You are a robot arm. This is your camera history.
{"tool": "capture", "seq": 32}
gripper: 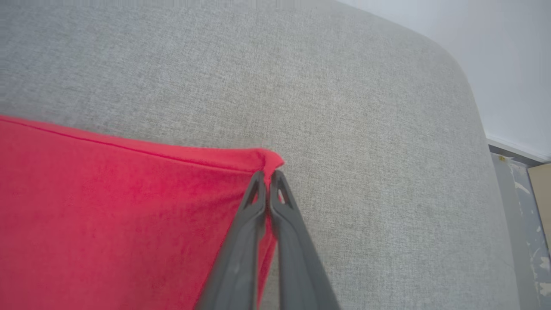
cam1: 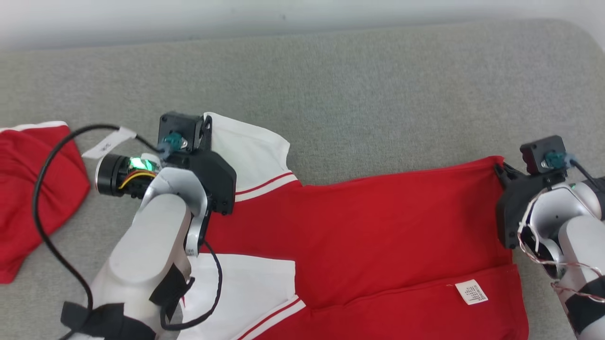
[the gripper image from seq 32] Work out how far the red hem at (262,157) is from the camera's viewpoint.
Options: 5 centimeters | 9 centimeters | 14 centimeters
14 centimeters
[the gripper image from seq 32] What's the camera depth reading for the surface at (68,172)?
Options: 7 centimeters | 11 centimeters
11 centimeters
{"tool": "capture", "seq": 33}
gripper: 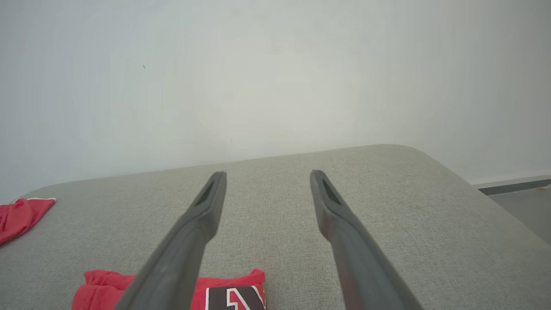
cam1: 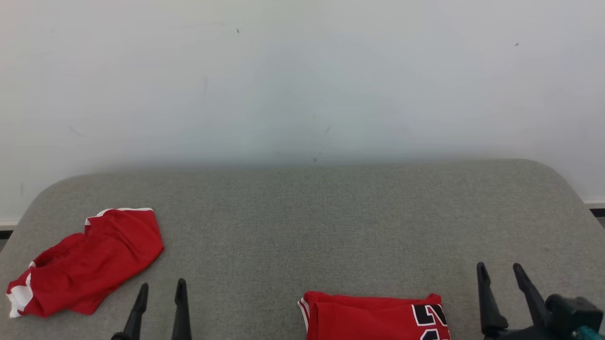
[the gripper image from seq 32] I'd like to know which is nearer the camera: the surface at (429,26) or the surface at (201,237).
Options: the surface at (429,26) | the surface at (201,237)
the surface at (201,237)
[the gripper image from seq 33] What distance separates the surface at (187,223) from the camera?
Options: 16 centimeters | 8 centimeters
8 centimeters
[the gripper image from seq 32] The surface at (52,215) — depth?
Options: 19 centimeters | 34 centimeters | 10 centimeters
10 centimeters
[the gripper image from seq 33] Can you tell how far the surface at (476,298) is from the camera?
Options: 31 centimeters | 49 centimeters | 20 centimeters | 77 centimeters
20 centimeters
